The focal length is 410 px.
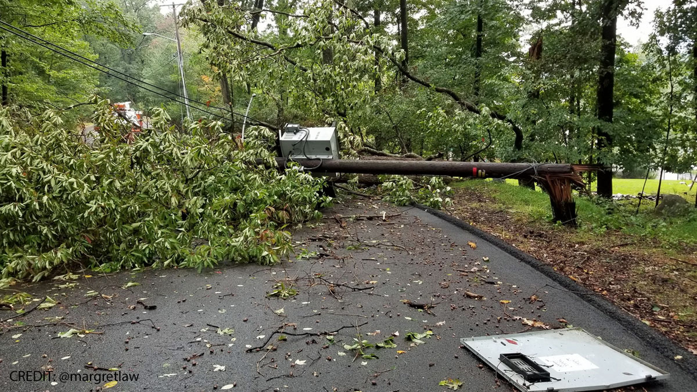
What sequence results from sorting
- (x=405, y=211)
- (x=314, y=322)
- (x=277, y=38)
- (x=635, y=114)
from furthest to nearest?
(x=277, y=38), (x=635, y=114), (x=405, y=211), (x=314, y=322)

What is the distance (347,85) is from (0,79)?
7.49 meters

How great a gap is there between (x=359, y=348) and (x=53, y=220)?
323cm

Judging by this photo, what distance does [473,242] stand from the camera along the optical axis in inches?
216

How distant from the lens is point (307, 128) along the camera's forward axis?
269 inches

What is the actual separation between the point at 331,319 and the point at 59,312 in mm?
2103

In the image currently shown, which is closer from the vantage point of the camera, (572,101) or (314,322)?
(314,322)

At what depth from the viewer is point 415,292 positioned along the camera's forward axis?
3689 mm

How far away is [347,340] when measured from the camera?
9.12 feet

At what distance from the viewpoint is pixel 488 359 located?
2.45 m

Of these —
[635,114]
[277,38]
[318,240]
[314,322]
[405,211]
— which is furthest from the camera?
[277,38]

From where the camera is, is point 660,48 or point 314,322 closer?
point 314,322

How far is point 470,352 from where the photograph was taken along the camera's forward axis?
261 centimetres

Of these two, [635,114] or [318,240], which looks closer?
[318,240]

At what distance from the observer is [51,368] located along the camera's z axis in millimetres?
2350

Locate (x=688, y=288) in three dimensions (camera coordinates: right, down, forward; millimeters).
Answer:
(3121, 847, 3727)

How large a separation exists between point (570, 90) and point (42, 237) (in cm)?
978

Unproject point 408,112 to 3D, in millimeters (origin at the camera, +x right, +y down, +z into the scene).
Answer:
(1657, -2306, 11195)

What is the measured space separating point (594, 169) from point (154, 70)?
26501 millimetres

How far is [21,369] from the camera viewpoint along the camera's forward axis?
92.0 inches

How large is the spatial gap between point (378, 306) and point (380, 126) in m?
8.68

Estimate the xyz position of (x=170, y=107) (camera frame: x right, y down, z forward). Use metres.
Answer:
(-9.48, -4.73, 21.62)

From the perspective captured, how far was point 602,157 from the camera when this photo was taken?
28.6ft
